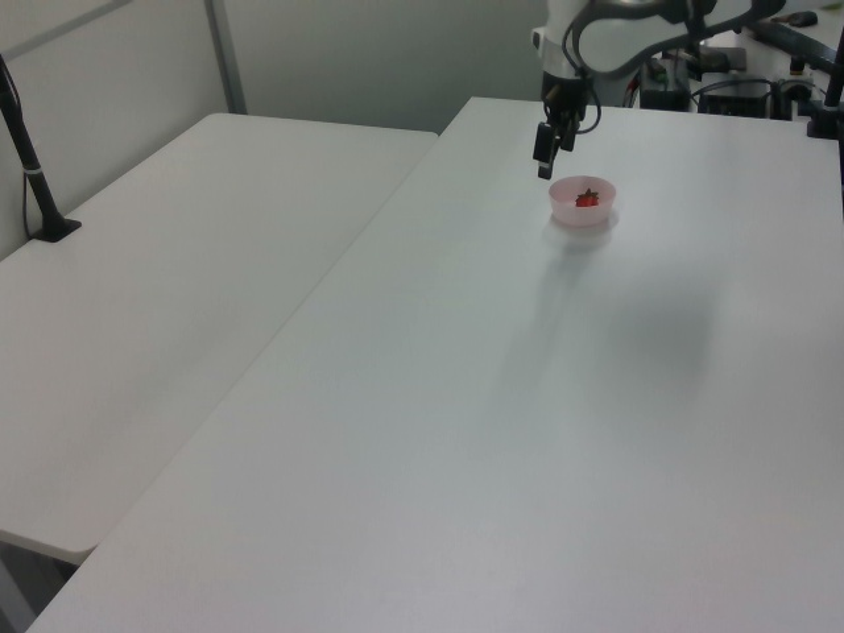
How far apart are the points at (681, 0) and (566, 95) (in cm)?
25.9
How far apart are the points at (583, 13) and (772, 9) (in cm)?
22.0
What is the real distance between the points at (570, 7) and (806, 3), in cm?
29.7
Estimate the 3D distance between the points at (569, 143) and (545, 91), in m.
0.143
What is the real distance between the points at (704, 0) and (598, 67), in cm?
14.7
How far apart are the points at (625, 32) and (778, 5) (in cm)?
16.9
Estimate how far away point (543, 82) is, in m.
1.189
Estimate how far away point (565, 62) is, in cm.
113.0
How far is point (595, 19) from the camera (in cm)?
98.5
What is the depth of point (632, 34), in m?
0.971
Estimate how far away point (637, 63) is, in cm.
99.9
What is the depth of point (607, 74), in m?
1.025
